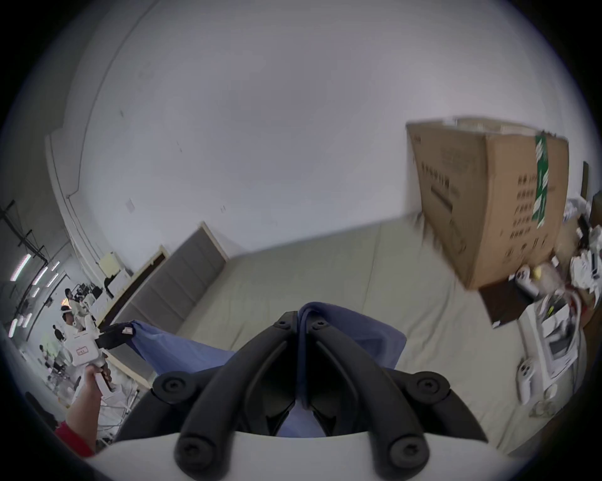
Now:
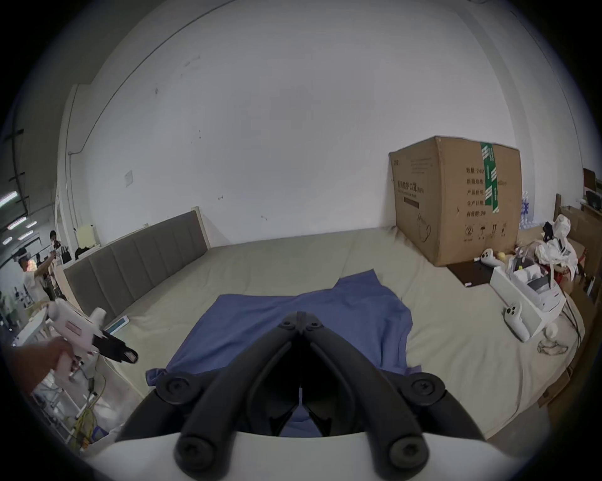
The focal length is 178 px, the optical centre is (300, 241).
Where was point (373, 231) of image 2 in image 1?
[397, 225]
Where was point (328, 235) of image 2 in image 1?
[348, 234]
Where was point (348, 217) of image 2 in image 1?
[367, 209]
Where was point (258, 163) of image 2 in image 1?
[252, 165]
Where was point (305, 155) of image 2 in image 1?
[305, 146]
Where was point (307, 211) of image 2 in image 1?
[320, 209]
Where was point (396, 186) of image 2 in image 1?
[419, 167]
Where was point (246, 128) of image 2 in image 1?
[227, 128]
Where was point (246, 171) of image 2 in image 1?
[242, 176]
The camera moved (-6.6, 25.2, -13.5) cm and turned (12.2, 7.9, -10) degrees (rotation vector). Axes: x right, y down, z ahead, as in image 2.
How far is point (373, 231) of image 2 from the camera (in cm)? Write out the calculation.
Match in image 1: (397, 225)
Lens distortion: too large to triangulate
Depth by eye ≈ 109.1 cm
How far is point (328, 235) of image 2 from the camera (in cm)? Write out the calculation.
Match in image 1: (348, 234)
Lens distortion: small
Corrected for the turn = (348, 234) rotated by (-12.2, -7.9, 10) degrees = (320, 278)
Shift in y = 278 - 235 = 43 px
Pixels from centre = 278 - 241 = 37 px
Depth = (focal length × move down - pixels from centre × move ahead) / shift = (178 × 25.2 - 37 × (-13.5)) / 43 = (4485.6 - (-499.5)) / 43 = 4985.1 / 43 = 115.9 cm
